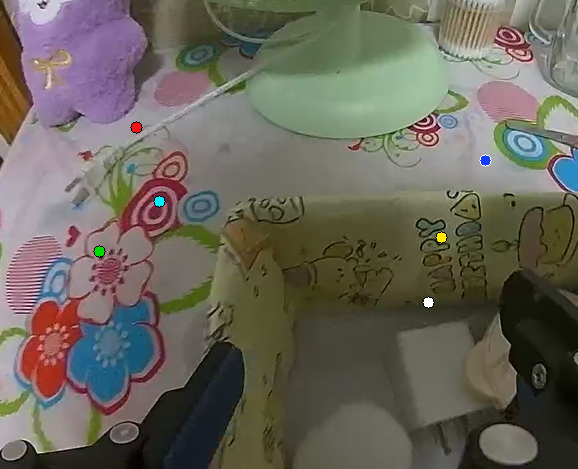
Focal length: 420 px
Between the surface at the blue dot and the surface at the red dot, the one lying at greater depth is the surface at the red dot.
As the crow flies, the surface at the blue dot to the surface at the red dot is 29.0 centimeters.
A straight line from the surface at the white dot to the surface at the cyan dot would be 19.8 centimeters long.
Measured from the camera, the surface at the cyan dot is 29.6 centimeters away.
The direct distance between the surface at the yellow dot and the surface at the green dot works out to 23.1 centimeters.
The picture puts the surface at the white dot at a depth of 19.8 centimeters.
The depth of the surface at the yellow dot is 15.8 centimeters.
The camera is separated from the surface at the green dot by 28.0 centimeters.
